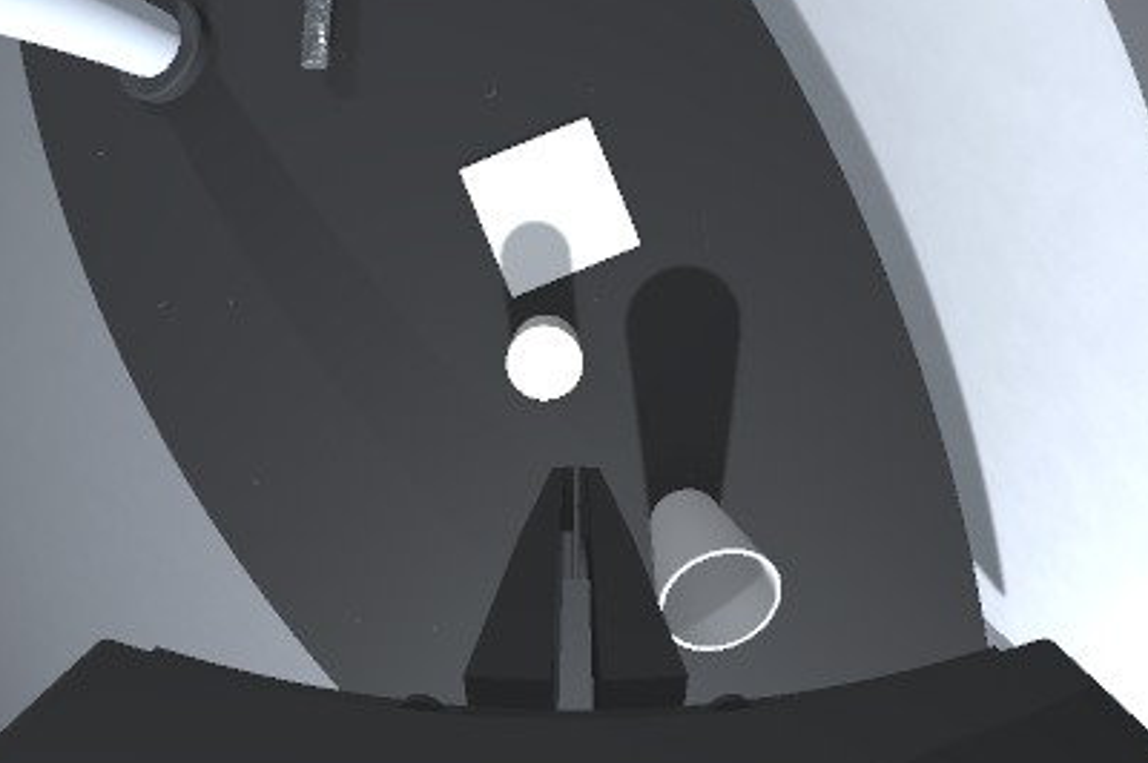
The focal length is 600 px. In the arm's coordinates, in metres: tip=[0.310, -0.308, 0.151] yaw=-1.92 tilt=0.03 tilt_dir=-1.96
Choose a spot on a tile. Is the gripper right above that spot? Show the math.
Tile: pixel (549, 207)
Where the gripper would land: (564, 343)
Gap right in the picture ~ -0.010 m
Gap up in the picture ~ 0.085 m
Picture right, in the arm's axes = (cos(yaw), sin(yaw)) = (cos(-1.92), sin(-1.92)) = (-0.342, -0.940)
Picture up, in the arm's axes = (-sin(yaw), cos(yaw)) = (0.940, -0.342)
Move = gap right * picture right + gap up * picture up = -0.010 * (-0.342, -0.940) + 0.085 * (0.940, -0.342) = (0.083, -0.020) m
Target = tip + move = (0.310, -0.308) + (0.083, -0.020) = (0.393, -0.328) m
Distance to move = sqrt(0.083**2 + (-0.020)**2) = 0.085 m
Lined up (within 0.02 m)? 0.085 >= 0.02, so no
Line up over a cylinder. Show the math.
Cylinder: pixel (543, 357)
Where the gripper would land: (564, 343)
Gap right in the picture ~ -0.014 m
Gap up in the picture ~ -0.009 m
Picture right, in the arm's axes = (cos(yaw), sin(yaw)) = (cos(-1.92), sin(-1.92)) = (-0.342, -0.940)
Picture up, in the arm's axes = (-sin(yaw), cos(yaw)) = (0.940, -0.342)
Move = gap right * picture right + gap up * picture up = -0.014 * (-0.342, -0.940) + (-0.009) * (0.940, -0.342) = (-0.004, 0.016) m
Target = tip + move = (0.310, -0.308) + (-0.004, 0.016) = (0.306, -0.292) m
Distance to move = sqrt((-0.004)**2 + 0.016**2) = 0.016 m
Lined up before moving (within 0.02 m)? 0.016 < 0.02, so yes
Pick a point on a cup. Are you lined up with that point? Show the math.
Cup: pixel (713, 586)
Where the gripper would land: (564, 343)
Gap right in the picture ~ 0.103 m
Gap up in the picture ~ -0.178 m
Picture right, in the arm's axes = (cos(yaw), sin(yaw)) = (cos(-1.92), sin(-1.92)) = (-0.342, -0.940)
Picture up, in the arm's axes = (-sin(yaw), cos(yaw)) = (0.940, -0.342)
Move = gap right * picture right + gap up * picture up = 0.103 * (-0.342, -0.940) + (-0.178) * (0.940, -0.342) = (-0.203, -0.036) m
Target = tip + move = (0.310, -0.308) + (-0.203, -0.036) = (0.107, -0.344) m
Distance to move = sqrt((-0.203)**2 + (-0.036)**2) = 0.206 m
Lined up (within 0.02 m)? 0.206 >= 0.02, so no
